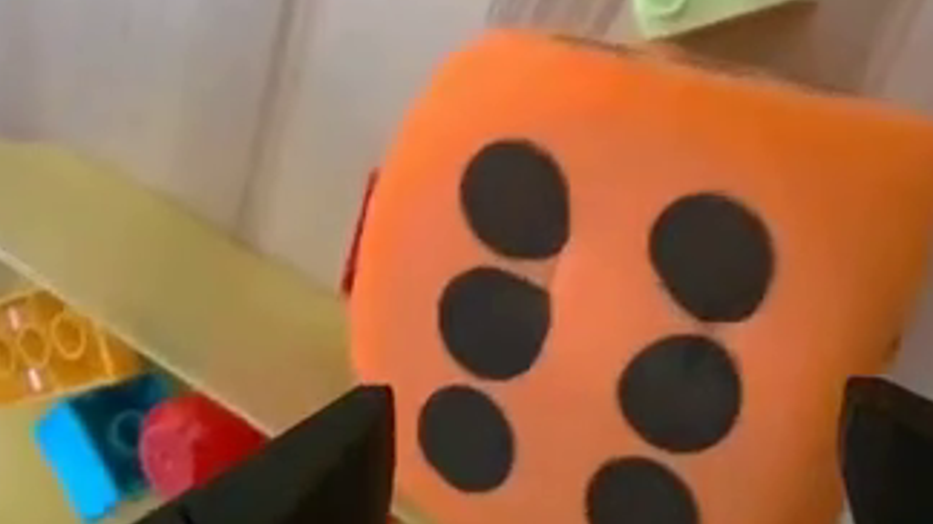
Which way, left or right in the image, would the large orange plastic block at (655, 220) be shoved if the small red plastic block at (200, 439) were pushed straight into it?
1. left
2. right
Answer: 2
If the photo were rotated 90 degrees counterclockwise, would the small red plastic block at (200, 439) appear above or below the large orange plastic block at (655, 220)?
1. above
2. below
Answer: 2
